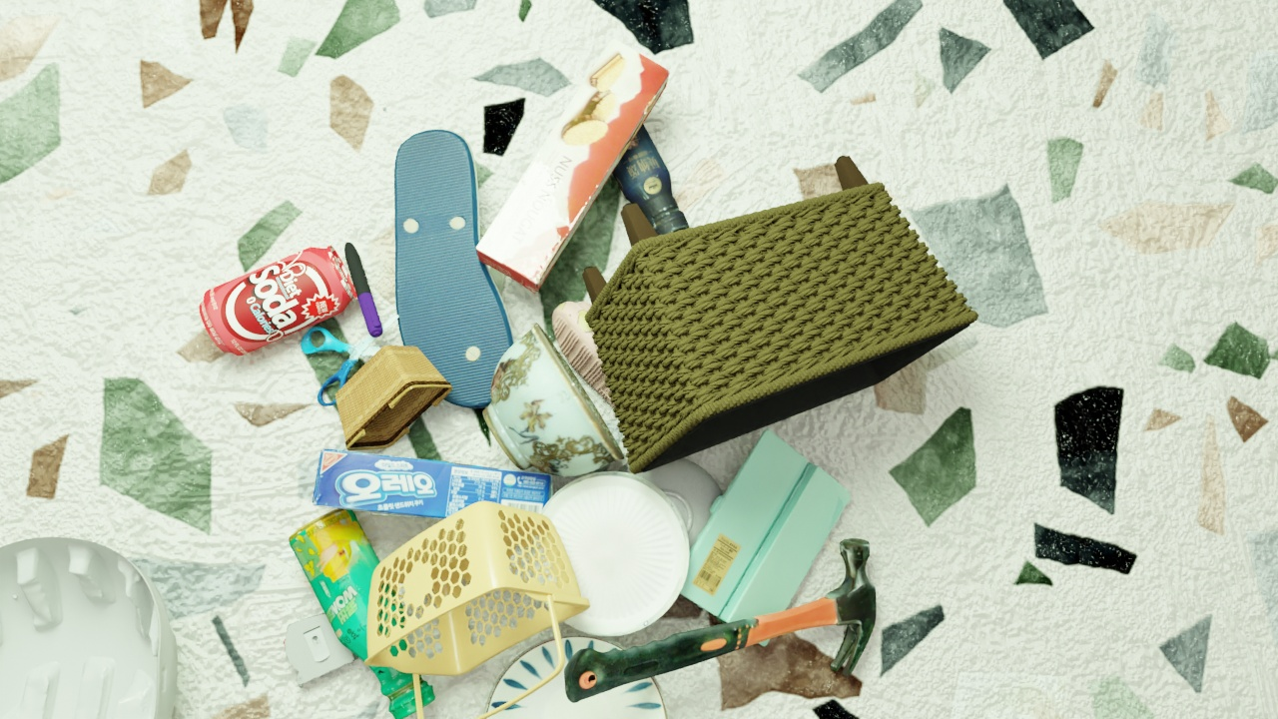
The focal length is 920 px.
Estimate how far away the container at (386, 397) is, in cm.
92.6
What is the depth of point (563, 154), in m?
0.920
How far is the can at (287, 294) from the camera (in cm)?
94.8
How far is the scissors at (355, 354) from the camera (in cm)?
95.5
